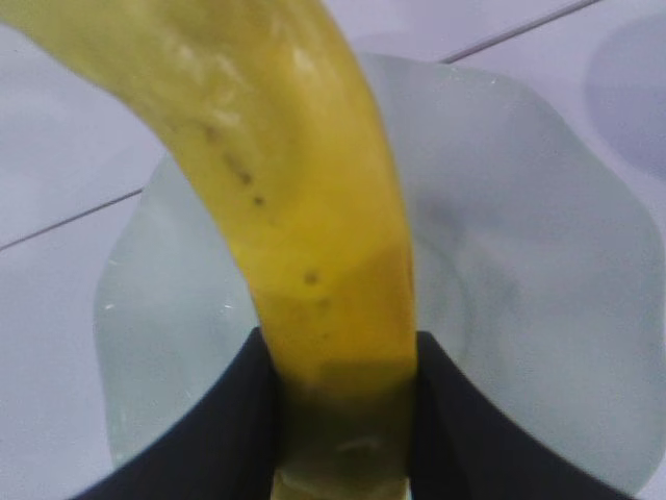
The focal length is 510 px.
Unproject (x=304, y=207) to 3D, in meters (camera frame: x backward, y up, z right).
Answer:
(-0.079, 0.004, -0.005)

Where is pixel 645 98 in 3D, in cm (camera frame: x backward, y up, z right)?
(-24.8, 6.4, 15.0)

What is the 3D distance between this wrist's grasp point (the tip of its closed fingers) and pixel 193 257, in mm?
126

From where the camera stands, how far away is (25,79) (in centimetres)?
30.4

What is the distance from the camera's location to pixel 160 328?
21.8cm

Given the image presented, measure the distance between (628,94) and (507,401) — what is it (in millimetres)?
158

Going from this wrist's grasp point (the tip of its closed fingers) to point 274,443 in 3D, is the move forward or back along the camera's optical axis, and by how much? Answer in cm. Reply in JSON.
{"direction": "back", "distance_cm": 2.1}

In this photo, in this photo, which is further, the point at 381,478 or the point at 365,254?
the point at 381,478

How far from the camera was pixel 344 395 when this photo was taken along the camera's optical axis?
9.5cm

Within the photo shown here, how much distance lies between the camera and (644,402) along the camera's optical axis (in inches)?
7.33

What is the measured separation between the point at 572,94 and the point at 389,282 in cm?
21.3

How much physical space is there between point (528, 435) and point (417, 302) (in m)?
0.16

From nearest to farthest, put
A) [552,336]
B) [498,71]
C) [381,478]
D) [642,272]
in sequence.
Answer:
[381,478] → [642,272] → [552,336] → [498,71]

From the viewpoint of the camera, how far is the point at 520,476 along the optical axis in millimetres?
65

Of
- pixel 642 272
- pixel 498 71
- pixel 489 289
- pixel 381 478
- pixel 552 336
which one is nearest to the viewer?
pixel 381 478

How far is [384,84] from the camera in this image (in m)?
0.21

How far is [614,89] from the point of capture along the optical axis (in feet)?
0.82

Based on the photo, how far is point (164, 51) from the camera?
69 millimetres

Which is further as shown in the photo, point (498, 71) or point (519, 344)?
point (498, 71)

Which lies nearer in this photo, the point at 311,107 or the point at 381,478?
the point at 311,107

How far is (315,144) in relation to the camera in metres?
0.07

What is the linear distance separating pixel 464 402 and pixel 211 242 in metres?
0.17

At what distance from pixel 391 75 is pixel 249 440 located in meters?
0.17

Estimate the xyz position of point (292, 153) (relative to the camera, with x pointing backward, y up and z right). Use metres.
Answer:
(-0.075, 0.012, -0.006)

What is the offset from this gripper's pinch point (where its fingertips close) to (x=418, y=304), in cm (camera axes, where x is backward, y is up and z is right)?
(-12.0, -0.2, 3.8)

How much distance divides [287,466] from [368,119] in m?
0.07

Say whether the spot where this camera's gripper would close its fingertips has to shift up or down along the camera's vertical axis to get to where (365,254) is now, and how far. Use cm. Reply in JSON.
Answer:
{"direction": "up", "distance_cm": 2.8}
